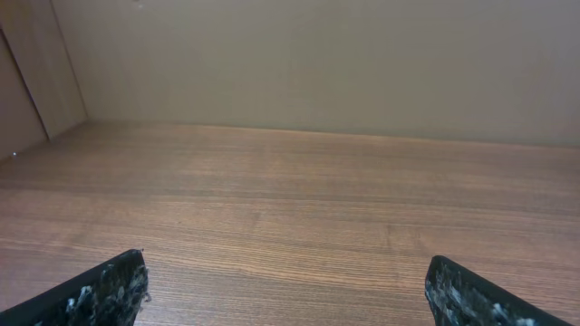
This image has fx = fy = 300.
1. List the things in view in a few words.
Wooden surface, plain wall, two gripper fingers
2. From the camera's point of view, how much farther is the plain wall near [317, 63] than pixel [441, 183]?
113 mm
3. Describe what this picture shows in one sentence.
A bare brown wood-grain surface stretches back to a plain pale wall, with two dark gripper fingers poking in at the bottom corners.
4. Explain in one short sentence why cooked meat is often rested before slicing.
Resting helps the meat hold on to its juices when it is cut.
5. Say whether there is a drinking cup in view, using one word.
No
